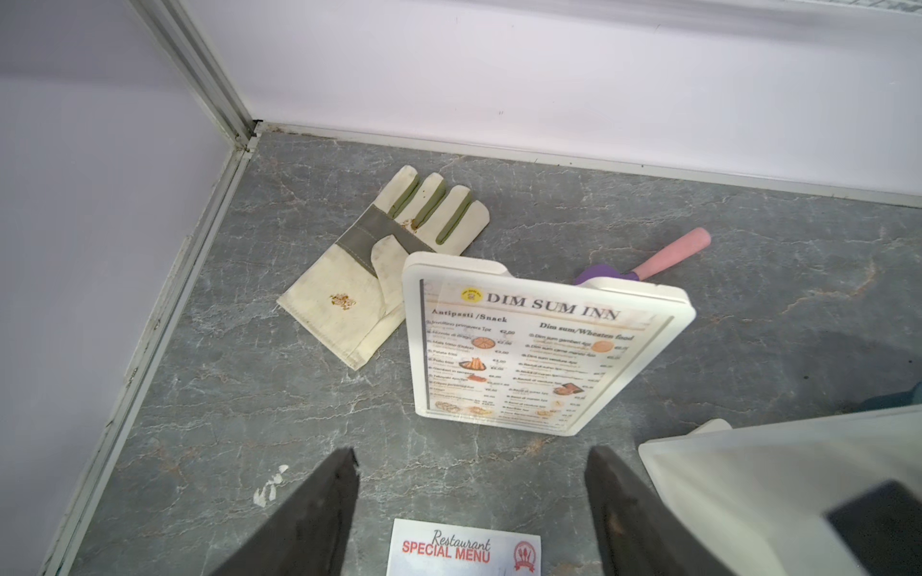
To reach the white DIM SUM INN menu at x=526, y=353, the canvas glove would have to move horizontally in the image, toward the right.
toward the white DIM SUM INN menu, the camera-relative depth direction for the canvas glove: closer
